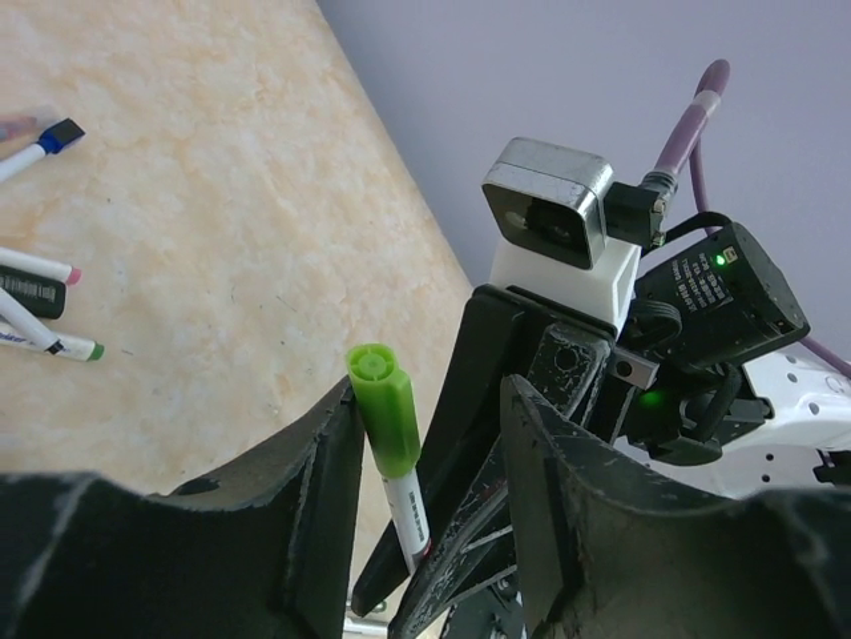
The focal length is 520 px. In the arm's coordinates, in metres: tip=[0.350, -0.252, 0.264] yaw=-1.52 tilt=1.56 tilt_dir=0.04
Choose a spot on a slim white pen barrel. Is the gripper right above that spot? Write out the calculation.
Slim white pen barrel: at (403, 489)
Spot straight below the gripper: (83, 544)
Gap right in the picture: about 0.006 m
Gap up in the picture: about -0.023 m, ignoring height (the point only appears above the landing spot because of the viewpoint)
Picture right, in the arm's axes = (cos(yaw), sin(yaw)) = (cos(-1.52), sin(-1.52)) = (0.051, -0.999)
Picture up, in the arm's axes = (-sin(yaw), cos(yaw)) = (0.999, 0.051)
Move = gap right * picture right + gap up * picture up = 0.006 * (0.051, -0.999) + (-0.023) * (0.999, 0.051) = (-0.023, -0.007) m
Goal = tip + move = (0.350, -0.252) + (-0.023, -0.007) = (0.327, -0.259) m
Distance to move = sqrt((-0.023)^2 + (-0.007)^2) = 0.024 m
Lined up (within 0.02 m)? 0.024 >= 0.02, so no
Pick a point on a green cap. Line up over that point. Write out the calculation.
Green cap: at (379, 382)
Spot straight below the gripper: (83, 544)
Gap right in the picture: about -0.030 m, ignoring height (the point only appears right of the landing spot because of the viewpoint)
Gap up in the picture: about -0.017 m, ignoring height (the point only appears above the landing spot because of the viewpoint)
Picture right, in the arm's axes = (cos(yaw), sin(yaw)) = (cos(-1.52), sin(-1.52)) = (0.051, -0.999)
Picture up, in the arm's axes = (-sin(yaw), cos(yaw)) = (0.999, 0.051)
Move = gap right * picture right + gap up * picture up = -0.030 * (0.051, -0.999) + (-0.017) * (0.999, 0.051) = (-0.019, 0.029) m
Goal = tip + move = (0.350, -0.252) + (-0.019, 0.029) = (0.331, -0.223) m
Distance to move = sqrt((-0.019)^2 + 0.029^2) = 0.035 m
Already lined up (within 0.02 m)? 0.035 >= 0.02, so no
